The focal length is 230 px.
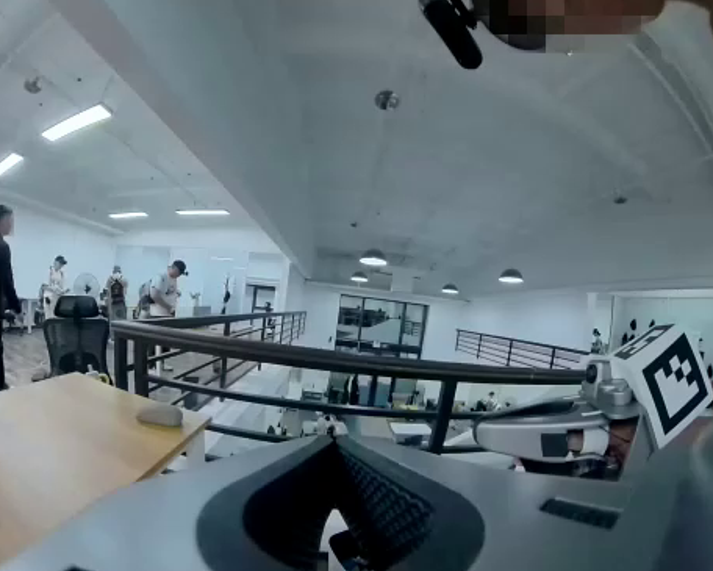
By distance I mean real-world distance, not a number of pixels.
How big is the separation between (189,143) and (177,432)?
5.573 ft

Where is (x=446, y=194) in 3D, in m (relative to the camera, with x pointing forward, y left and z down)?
(4.339, -1.716, -1.757)

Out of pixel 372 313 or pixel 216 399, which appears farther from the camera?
pixel 372 313

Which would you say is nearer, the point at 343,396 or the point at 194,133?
the point at 194,133

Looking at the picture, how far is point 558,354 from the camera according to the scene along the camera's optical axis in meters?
4.663

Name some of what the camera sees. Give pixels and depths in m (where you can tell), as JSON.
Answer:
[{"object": "black metal railing", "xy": [311, 357], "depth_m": 0.871}, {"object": "glasses case", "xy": [158, 413]}]

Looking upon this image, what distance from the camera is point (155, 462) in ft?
1.214

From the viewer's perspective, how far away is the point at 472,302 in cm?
826.1

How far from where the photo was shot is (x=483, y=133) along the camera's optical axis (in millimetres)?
2751

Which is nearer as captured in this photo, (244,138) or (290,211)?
(244,138)

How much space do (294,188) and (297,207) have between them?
0.508 m

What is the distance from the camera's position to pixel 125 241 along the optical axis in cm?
484.3

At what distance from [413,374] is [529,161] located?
3.921 metres

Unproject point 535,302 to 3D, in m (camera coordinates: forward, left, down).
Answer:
(5.949, -5.153, 0.358)

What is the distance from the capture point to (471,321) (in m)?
8.003

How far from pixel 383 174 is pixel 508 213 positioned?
2.799 meters

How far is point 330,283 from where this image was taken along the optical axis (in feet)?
24.939

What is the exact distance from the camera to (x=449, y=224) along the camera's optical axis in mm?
5421
